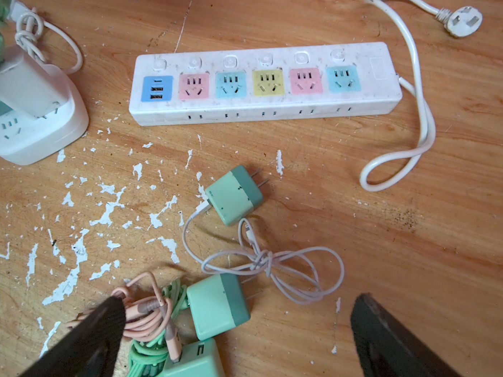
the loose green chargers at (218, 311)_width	4.5 cm
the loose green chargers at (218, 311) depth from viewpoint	20.1 cm
